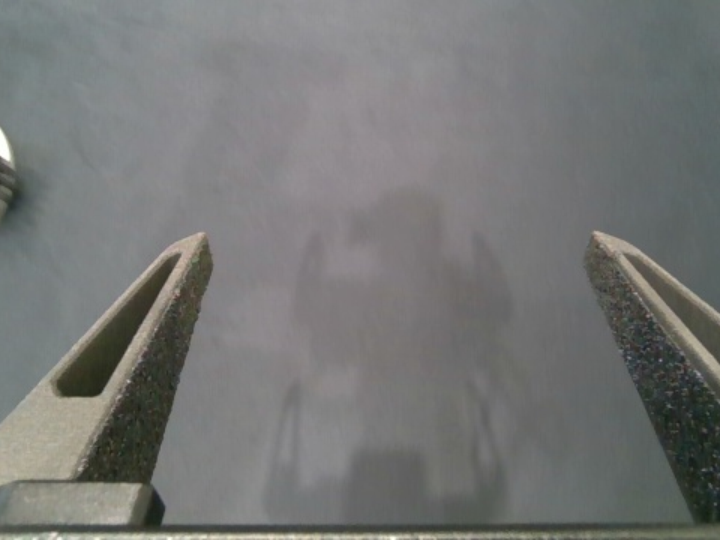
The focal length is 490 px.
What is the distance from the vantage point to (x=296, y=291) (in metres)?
0.301

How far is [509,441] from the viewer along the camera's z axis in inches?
10.76

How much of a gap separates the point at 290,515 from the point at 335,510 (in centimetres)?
2.4

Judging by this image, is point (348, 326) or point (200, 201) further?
point (200, 201)

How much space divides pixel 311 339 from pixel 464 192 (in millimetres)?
138

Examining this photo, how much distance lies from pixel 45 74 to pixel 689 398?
43.1 centimetres

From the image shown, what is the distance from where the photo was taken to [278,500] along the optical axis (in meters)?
0.265

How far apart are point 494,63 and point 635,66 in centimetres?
10.1

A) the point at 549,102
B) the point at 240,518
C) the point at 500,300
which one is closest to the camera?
the point at 240,518

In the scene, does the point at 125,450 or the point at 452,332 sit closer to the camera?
the point at 125,450

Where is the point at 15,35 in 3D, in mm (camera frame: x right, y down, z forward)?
(-265, -181, 368)

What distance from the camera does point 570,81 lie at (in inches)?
13.67

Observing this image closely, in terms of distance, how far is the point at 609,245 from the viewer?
118 mm

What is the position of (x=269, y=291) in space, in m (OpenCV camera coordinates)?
(-0.056, 0.013, 0.302)

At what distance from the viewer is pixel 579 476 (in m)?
0.267

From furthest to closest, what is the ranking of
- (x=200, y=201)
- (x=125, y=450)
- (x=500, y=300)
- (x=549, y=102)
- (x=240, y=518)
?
(x=549, y=102)
(x=200, y=201)
(x=500, y=300)
(x=240, y=518)
(x=125, y=450)

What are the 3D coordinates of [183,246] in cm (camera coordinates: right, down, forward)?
(-4.3, -0.6, 11.7)

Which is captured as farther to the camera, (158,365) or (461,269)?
(461,269)

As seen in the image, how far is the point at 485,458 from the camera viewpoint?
0.888 feet

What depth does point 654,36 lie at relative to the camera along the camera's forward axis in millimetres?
358

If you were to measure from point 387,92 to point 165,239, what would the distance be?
0.601 ft

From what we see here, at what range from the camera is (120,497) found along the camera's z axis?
0.202 feet
